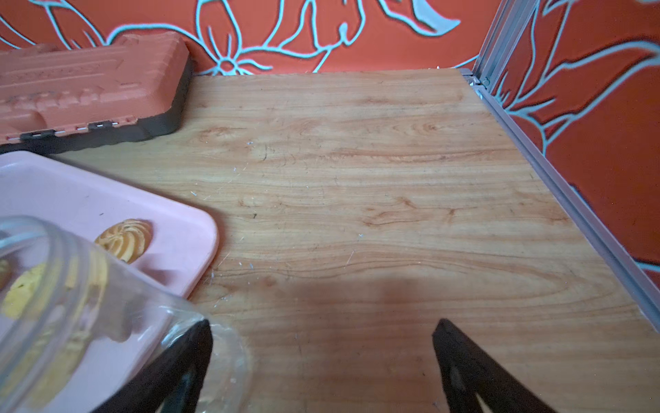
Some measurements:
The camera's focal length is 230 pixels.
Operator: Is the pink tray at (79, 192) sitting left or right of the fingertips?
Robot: Left
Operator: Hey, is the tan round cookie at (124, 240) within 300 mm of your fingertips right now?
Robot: Yep
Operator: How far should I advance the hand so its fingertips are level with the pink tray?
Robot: 148 mm
